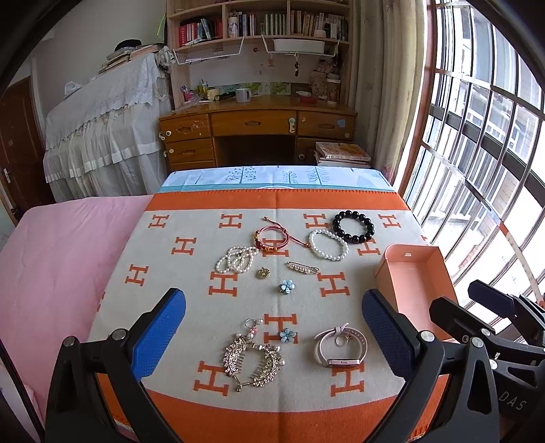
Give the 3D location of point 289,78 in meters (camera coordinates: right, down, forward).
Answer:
(0.137, -1.152, 1.273)

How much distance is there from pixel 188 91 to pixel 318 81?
3.112ft

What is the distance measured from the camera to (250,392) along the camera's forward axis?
20.0 centimetres

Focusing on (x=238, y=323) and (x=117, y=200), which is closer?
(x=238, y=323)

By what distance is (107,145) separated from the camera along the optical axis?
1.009 metres

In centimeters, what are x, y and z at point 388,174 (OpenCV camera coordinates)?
(48.7, -23.5, 74.7)

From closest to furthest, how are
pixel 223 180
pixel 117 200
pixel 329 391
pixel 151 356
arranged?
pixel 151 356, pixel 329 391, pixel 223 180, pixel 117 200

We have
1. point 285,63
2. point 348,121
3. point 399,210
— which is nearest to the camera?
point 399,210

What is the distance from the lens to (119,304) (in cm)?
27.7

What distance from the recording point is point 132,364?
53mm

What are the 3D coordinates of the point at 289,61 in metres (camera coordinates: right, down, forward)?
(0.137, -1.258, 1.173)

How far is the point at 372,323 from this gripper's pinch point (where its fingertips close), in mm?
66

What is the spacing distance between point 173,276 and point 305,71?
1605 mm

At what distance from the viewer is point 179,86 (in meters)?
1.135

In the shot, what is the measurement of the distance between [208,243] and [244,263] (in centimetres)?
8.4

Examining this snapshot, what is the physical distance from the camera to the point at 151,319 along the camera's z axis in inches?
2.95

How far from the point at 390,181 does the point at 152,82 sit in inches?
58.60

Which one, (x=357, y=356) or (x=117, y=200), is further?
(x=117, y=200)

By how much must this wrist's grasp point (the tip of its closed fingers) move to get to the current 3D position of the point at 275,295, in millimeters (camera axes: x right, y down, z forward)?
(7, 62, 172)

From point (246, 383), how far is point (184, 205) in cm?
39.9

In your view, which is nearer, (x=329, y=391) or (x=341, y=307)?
(x=329, y=391)

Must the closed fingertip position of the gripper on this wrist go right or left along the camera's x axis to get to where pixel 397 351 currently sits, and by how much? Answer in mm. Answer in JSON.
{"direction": "right", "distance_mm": 53}

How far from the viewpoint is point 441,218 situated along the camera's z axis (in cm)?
71.9

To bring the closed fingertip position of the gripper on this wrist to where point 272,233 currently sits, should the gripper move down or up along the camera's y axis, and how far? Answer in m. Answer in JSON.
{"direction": "up", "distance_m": 0.031}

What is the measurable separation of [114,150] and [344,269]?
4.874 feet

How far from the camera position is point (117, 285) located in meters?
0.305

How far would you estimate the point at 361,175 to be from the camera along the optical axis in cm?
56.2
